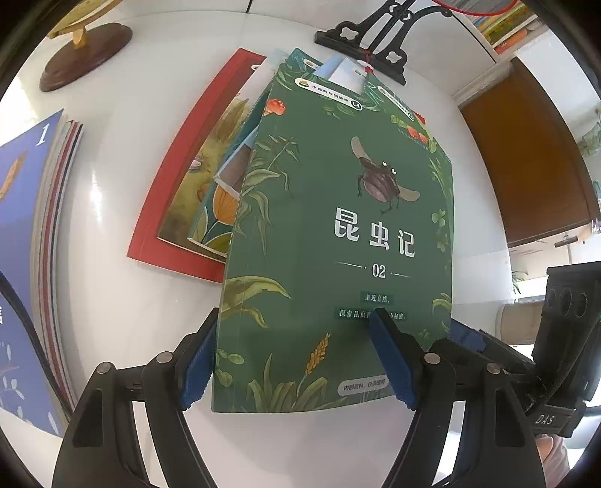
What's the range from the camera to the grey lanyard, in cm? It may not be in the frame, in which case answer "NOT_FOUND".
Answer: NOT_FOUND
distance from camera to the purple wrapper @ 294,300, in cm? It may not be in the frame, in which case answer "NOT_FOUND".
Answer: NOT_FOUND
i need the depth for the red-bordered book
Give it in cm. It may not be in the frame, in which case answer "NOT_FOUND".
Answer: 11.6 centimeters
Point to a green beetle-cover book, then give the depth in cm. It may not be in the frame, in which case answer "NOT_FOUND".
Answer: 337,225, 12.1 centimeters
